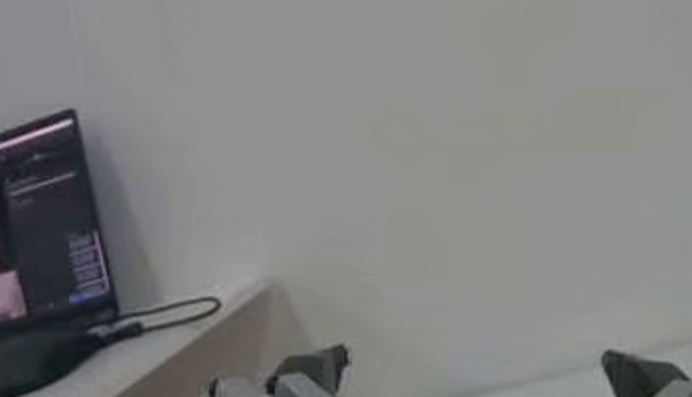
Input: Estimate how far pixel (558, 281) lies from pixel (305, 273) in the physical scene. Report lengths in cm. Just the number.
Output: 29.8
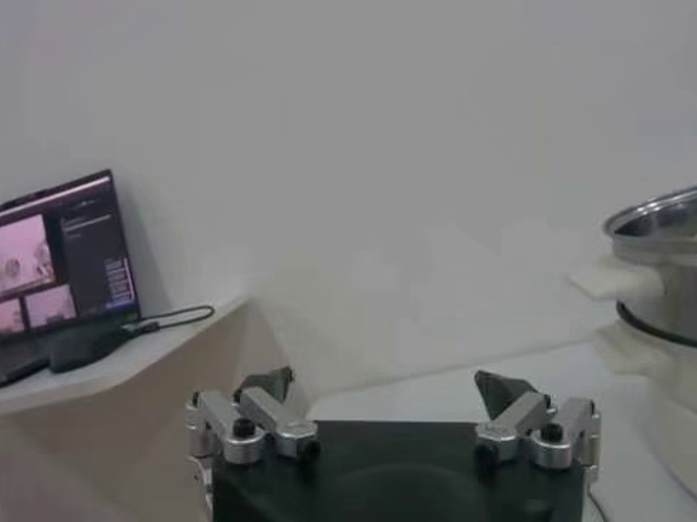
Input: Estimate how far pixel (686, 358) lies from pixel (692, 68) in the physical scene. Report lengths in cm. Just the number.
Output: 51.9
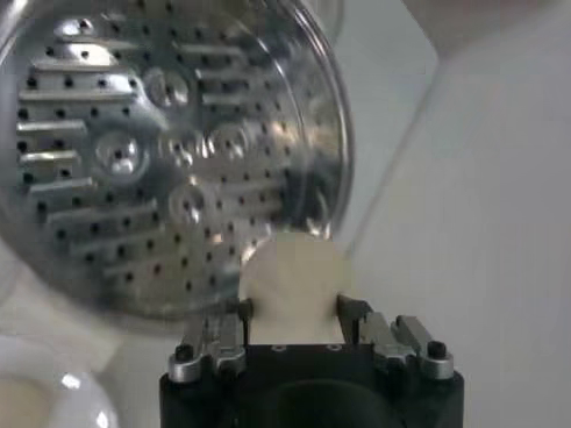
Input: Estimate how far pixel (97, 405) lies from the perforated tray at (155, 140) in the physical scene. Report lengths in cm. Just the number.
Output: 30.6
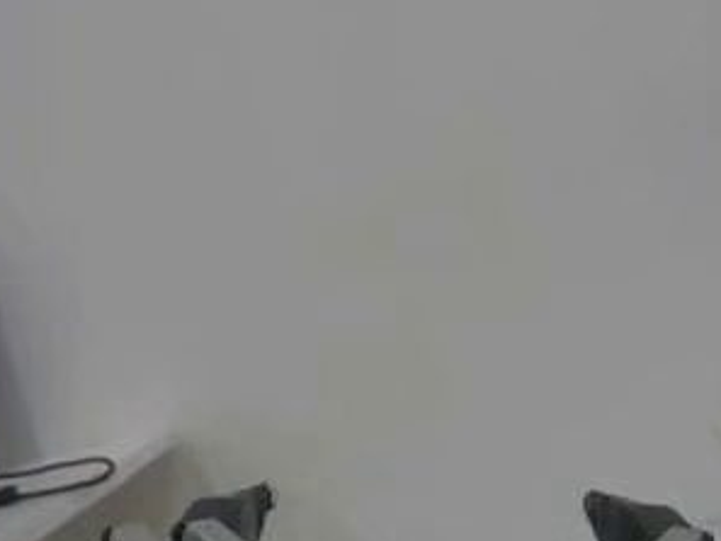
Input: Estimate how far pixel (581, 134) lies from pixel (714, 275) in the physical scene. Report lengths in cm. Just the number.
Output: 16.9
